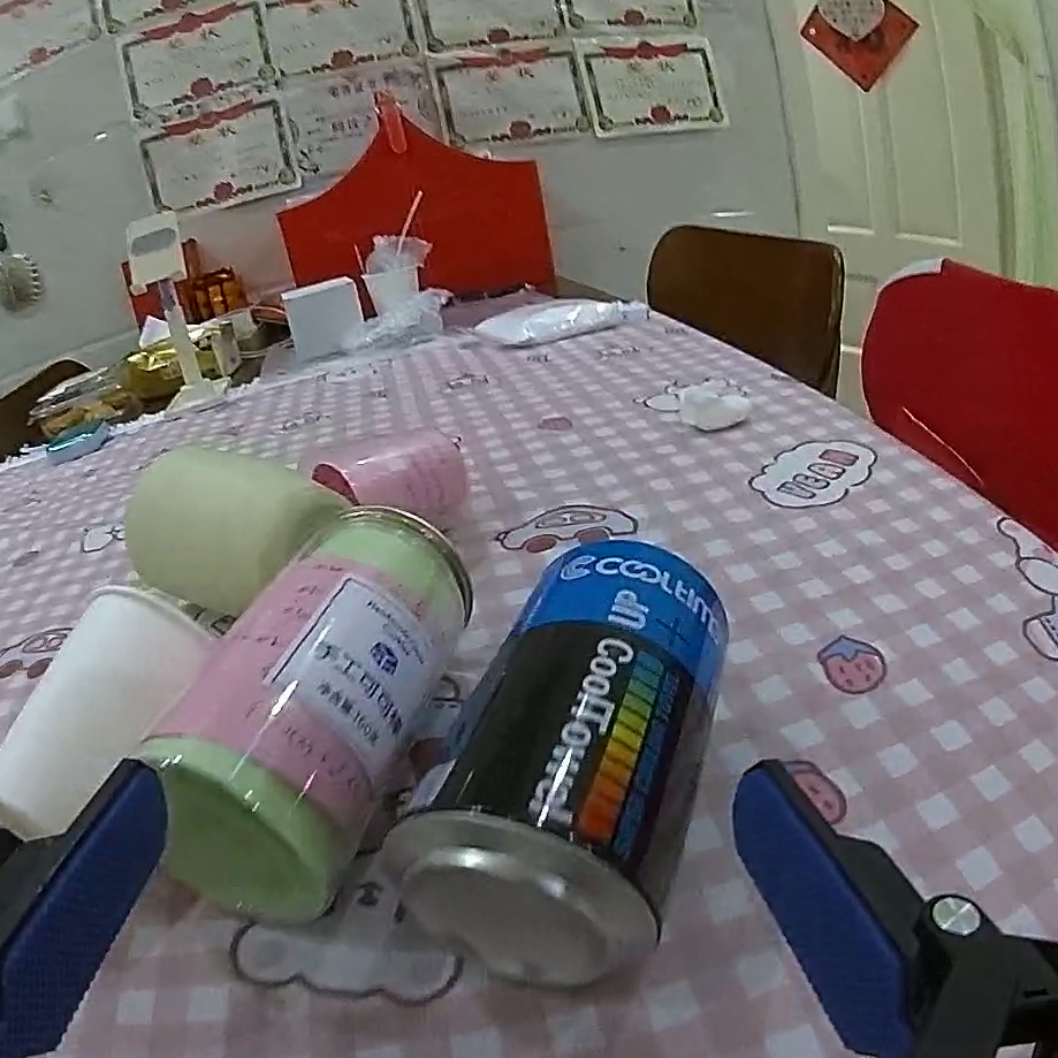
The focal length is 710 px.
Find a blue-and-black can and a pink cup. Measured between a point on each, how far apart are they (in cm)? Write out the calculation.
Blue-and-black can: pixel (538, 849), depth: about 12.4 cm
Pink cup: pixel (416, 474), depth: about 33.6 cm
Difference in the image plane: about 10.2 cm
Depth difference = 33.6 - 12.4 = 21.2 cm
Straight-line distance = sqrt(difference in the image plane^2 + depth difference^2) = sqrt(10.2^2 + 21.2^2) = 23.5 cm
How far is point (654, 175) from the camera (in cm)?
116.4
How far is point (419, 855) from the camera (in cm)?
13.8
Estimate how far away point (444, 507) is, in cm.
35.0
